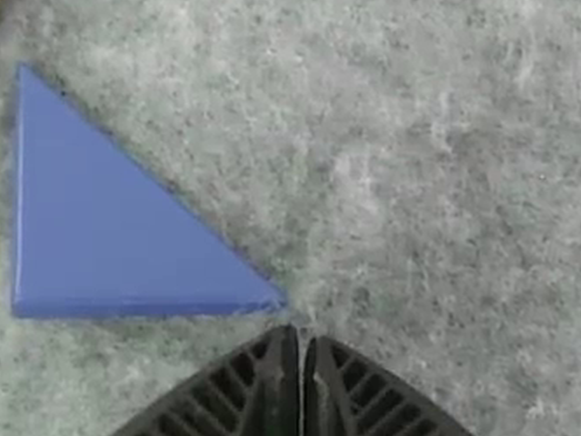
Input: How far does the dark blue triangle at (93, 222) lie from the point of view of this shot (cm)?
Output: 14.8
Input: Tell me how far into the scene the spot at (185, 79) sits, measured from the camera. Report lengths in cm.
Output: 17.0
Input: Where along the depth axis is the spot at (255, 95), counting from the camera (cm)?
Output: 17.2
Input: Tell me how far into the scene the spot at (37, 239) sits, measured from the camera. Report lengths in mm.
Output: 144
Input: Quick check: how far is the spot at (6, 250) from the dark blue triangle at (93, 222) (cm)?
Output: 1.8
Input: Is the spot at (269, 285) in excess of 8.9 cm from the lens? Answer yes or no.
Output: Yes.
